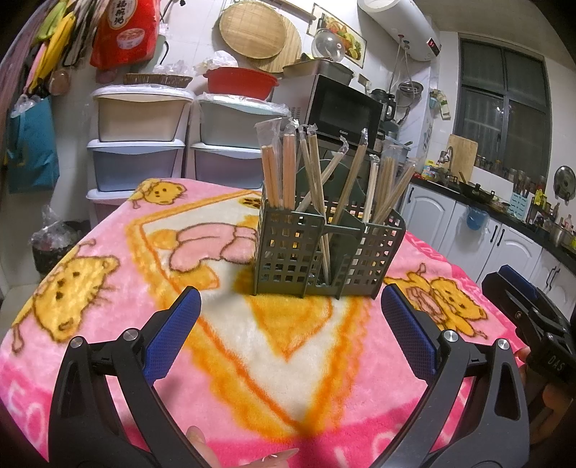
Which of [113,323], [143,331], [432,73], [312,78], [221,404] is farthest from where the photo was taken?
[432,73]

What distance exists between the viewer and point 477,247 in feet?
3.825

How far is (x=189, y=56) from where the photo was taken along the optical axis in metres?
0.710

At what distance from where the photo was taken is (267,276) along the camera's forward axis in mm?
254

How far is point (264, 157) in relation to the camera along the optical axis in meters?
0.176

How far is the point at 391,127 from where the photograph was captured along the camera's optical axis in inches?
54.25

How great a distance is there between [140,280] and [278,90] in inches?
42.89

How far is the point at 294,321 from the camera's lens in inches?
8.88

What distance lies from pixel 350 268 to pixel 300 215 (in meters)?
0.098

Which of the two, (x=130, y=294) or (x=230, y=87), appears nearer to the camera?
(x=130, y=294)

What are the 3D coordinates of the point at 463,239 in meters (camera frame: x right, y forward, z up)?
(1.297, 1.253, -0.073)

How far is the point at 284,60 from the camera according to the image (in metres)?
0.955

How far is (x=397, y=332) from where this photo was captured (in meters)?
0.087

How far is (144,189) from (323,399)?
58.3 cm

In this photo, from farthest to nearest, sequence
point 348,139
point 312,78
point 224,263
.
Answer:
point 348,139
point 312,78
point 224,263

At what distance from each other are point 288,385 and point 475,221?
162.3 cm

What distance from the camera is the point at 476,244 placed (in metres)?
1.172

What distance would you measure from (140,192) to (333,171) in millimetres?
467

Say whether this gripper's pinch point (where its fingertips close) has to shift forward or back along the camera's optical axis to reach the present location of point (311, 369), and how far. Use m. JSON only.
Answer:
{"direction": "forward", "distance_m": 0.040}

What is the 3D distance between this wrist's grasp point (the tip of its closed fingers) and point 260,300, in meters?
0.129

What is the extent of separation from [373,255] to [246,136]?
0.642 meters

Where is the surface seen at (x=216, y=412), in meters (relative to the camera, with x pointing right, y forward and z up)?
(-0.052, 0.115, -0.134)

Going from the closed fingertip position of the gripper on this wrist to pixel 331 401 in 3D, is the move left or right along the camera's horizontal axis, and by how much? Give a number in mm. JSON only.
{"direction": "right", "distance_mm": 36}

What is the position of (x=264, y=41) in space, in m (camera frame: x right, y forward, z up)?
(-0.119, 0.827, 0.961)

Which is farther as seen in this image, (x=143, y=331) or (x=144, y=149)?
(x=144, y=149)

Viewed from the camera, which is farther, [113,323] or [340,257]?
[340,257]

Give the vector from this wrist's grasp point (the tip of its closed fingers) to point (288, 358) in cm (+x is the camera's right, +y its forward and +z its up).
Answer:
(0.1, 4.9, -8.3)
